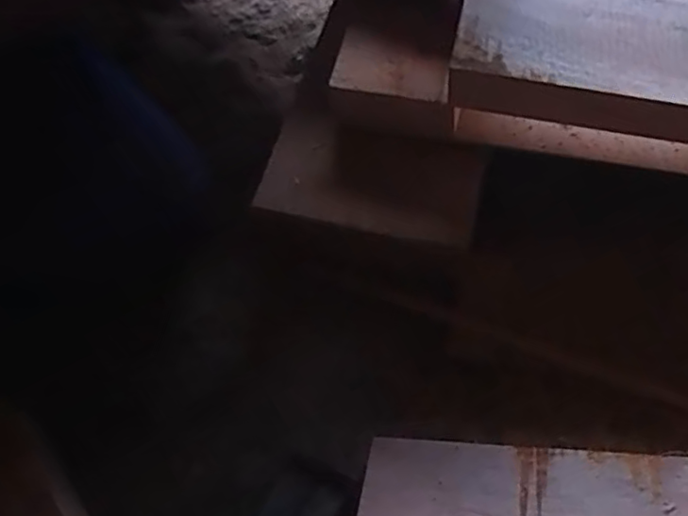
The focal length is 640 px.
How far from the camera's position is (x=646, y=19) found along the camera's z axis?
0.326 meters

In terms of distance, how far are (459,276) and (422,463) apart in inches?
4.32

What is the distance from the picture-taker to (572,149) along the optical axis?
1.189 ft

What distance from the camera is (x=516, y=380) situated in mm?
351

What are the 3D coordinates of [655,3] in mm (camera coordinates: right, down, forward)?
(169, -138, 330)

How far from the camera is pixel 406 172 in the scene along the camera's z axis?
0.362 metres

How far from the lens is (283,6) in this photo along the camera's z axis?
0.558 metres

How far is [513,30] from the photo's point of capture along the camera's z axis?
332 mm

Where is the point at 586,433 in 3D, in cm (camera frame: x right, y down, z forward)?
(13.6, 9.9, 33.3)

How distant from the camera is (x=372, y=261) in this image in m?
0.372

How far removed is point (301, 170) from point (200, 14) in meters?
0.244

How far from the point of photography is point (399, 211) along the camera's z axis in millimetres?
359

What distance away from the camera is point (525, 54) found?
1.062 ft

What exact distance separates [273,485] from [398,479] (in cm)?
7.3

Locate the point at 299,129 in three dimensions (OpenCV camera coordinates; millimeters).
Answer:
(-21, -72, 392)
